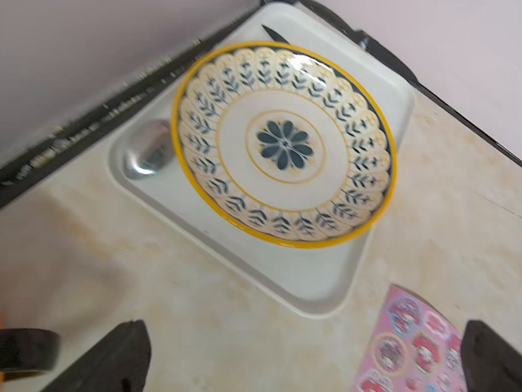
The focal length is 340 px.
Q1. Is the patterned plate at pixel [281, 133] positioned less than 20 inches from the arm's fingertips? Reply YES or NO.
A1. YES

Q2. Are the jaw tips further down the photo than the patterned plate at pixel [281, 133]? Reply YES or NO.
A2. YES

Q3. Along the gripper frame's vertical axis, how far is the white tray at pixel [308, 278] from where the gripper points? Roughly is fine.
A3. 4 inches down

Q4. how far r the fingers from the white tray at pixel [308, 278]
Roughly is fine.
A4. 7 inches

